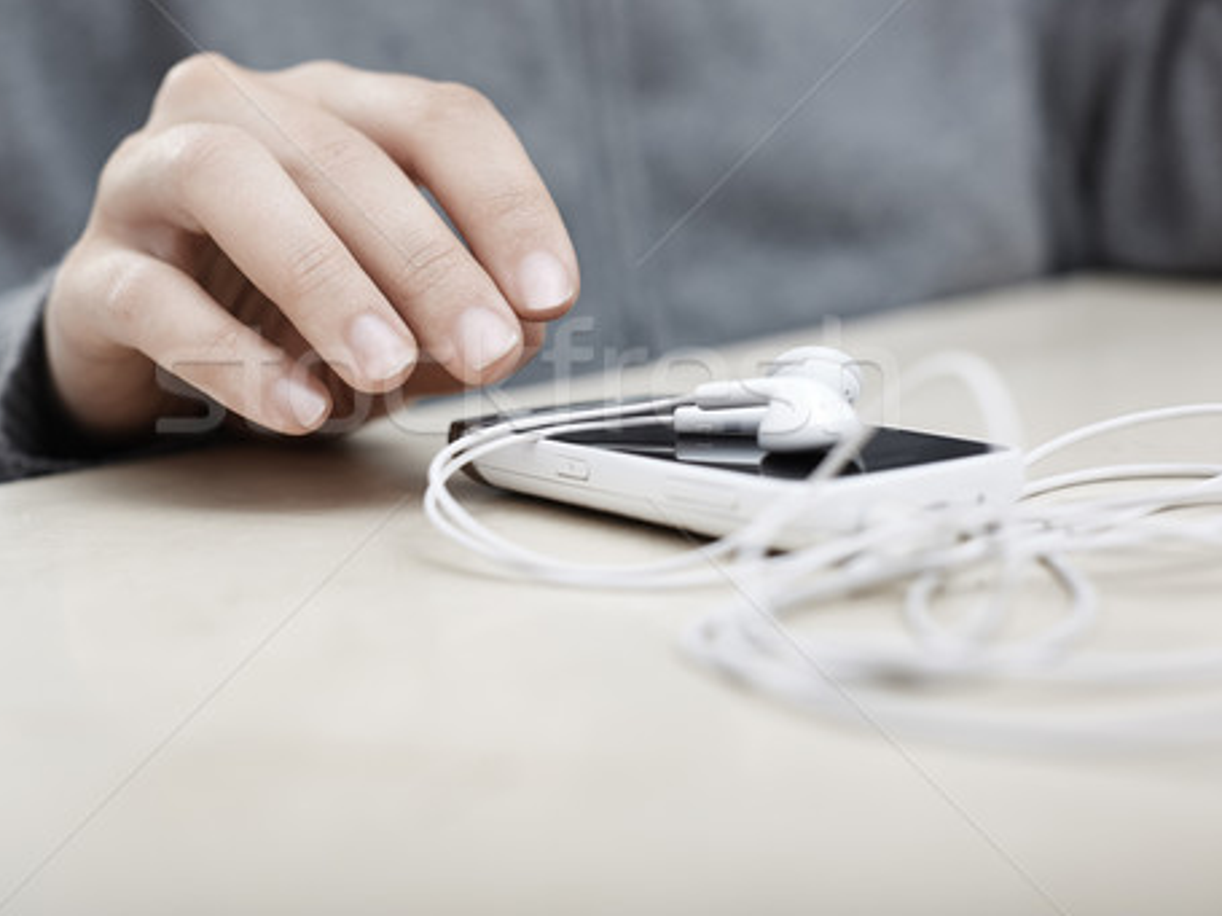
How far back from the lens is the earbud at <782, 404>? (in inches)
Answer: 12.6
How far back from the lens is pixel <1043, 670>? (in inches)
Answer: 9.7
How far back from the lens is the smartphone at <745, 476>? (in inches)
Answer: 12.0
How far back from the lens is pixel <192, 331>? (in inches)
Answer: 14.8
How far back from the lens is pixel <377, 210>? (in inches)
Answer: 14.5
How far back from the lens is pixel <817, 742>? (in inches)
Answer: 9.4
